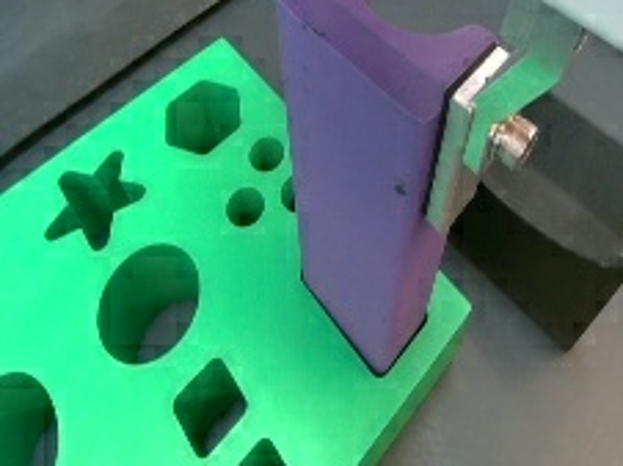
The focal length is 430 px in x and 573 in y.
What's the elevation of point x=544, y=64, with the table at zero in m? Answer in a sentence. It's 0.190 metres up.
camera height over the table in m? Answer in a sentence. It's 0.254 metres up.
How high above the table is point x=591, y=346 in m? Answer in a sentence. It's 0.000 metres up.
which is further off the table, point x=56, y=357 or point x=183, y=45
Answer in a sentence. Point x=56, y=357 is higher.
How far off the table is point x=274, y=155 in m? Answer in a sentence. Its height is 0.038 metres.
